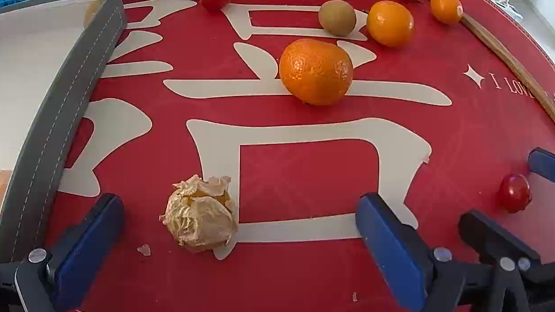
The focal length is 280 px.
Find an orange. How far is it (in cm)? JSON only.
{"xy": [316, 70], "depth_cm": 12.2}
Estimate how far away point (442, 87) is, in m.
0.156
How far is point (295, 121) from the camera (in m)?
0.139
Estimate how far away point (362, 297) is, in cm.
8.8
